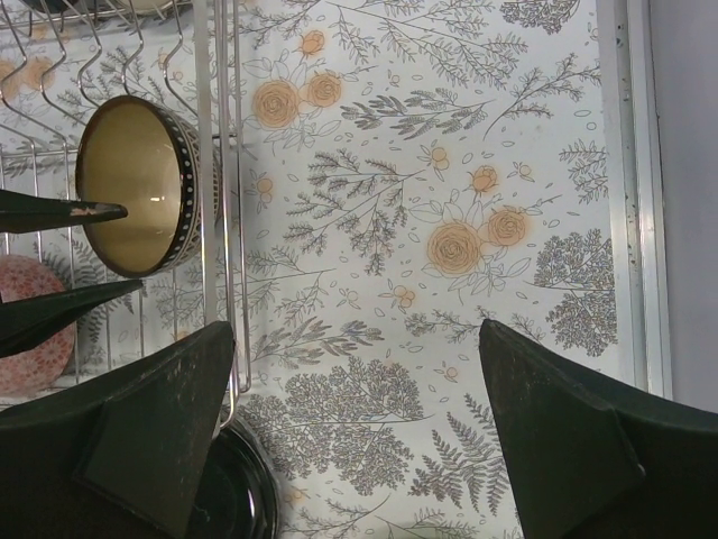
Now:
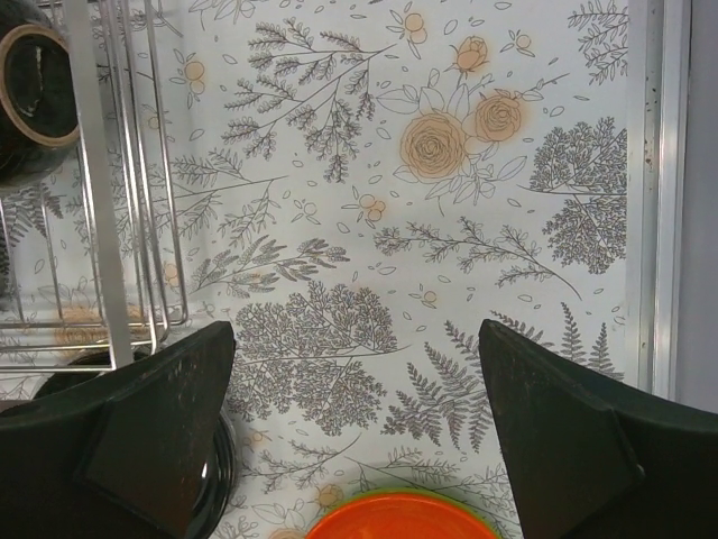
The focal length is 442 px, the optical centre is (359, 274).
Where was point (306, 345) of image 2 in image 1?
[345, 411]
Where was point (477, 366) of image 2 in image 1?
[493, 434]
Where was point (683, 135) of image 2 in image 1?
[659, 243]
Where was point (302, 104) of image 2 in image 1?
[349, 213]
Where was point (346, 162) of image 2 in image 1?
[383, 259]
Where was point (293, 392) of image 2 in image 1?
[331, 453]
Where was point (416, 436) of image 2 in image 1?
[440, 498]
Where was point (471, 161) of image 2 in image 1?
[485, 260]
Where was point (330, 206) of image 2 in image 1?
[369, 294]
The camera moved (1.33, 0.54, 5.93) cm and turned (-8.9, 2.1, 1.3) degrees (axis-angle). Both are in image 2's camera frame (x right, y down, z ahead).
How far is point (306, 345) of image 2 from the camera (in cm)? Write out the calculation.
Same point in image 1: (345, 411)
Lens distortion: small
Without the rotation = (345, 411) rotated by (8.9, -2.1, -1.3) degrees = (332, 339)
Parallax in x = 332 - 306 = 26 px
Pixels from centre = 332 - 359 = -27 px
Depth = (focal length · move right - pixels from centre · move ahead) / parallax = (442 · 1.33 - (-27) · 5.93) / 26 = (587.86 - (-160.11)) / 26 = 747.97 / 26 = 28.8 cm
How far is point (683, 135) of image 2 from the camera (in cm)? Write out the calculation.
Same point in image 1: (659, 243)
Lens distortion: small
Without the rotation = (659, 243) rotated by (8.9, -2.1, -1.3) degrees = (641, 168)
Parallax in x = 641 - 683 = -42 px
Pixels from centre = 641 - 359 = 282 px
Depth = (focal length · move right - pixels from centre · move ahead) / parallax = (442 · 1.33 - 282 · 5.93) / (-42) = (587.86 - 1672.26) / (-42) = -1084.4 / (-42) = 25.8 cm
